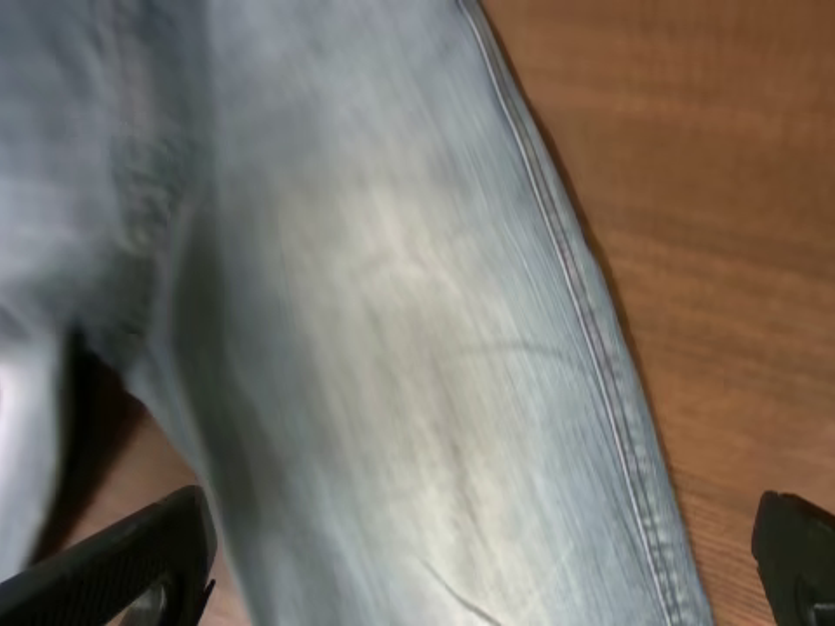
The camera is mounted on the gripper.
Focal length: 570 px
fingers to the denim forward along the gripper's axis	24.0 cm
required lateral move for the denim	Left
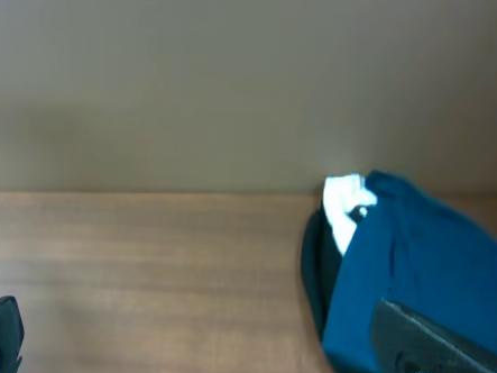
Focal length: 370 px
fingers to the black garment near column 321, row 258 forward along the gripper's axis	31.6 cm
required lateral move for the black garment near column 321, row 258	Right
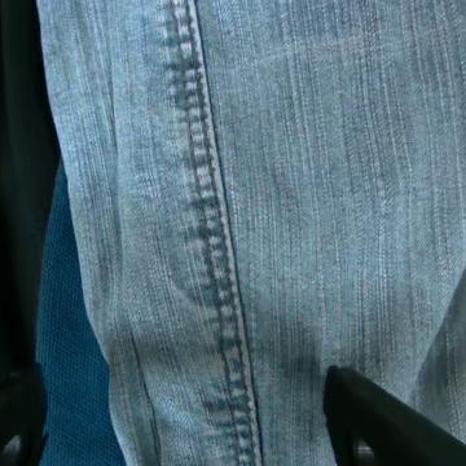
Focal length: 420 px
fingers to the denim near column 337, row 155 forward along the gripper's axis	2.8 cm
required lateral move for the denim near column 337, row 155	Right
